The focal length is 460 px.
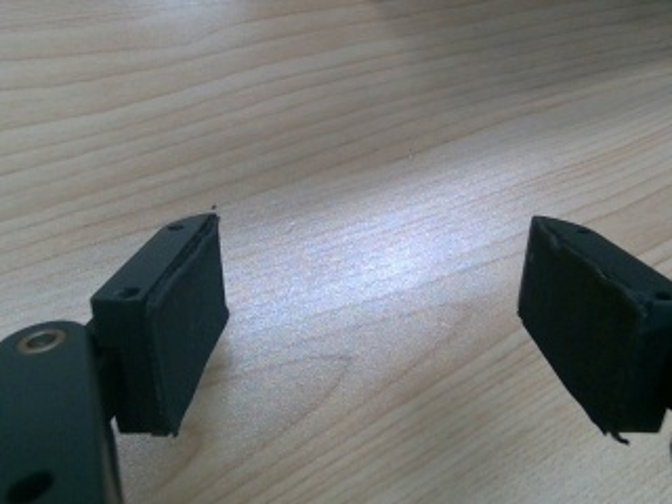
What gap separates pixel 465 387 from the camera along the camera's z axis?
121 mm

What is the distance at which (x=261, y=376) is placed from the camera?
11.3 centimetres

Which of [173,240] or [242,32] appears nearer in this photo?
[173,240]

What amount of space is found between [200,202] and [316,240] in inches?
1.38

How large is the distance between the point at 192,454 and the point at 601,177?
16.4 cm

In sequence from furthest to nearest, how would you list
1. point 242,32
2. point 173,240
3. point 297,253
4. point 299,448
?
point 242,32, point 297,253, point 299,448, point 173,240

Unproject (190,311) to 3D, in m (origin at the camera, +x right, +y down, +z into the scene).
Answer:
(-0.026, 0.011, 0.082)

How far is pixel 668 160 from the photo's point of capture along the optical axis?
17.9 cm

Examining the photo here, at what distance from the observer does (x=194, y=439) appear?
4.08 inches

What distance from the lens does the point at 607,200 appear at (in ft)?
0.53

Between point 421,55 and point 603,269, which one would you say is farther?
point 421,55

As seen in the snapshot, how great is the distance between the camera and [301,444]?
107mm

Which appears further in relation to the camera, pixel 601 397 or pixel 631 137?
pixel 631 137

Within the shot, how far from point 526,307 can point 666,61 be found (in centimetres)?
19.2

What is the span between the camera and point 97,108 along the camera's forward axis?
139mm

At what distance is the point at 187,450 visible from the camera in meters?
0.10

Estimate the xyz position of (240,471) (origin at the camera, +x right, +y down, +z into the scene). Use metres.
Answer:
(-0.022, 0.049, 0.102)

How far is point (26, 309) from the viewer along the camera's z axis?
0.361 feet

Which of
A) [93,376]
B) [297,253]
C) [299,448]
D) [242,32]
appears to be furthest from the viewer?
[242,32]

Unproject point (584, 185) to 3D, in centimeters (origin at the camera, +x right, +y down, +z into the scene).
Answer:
(9.1, -2.4, 16.4)

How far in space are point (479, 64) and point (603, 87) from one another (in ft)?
0.19
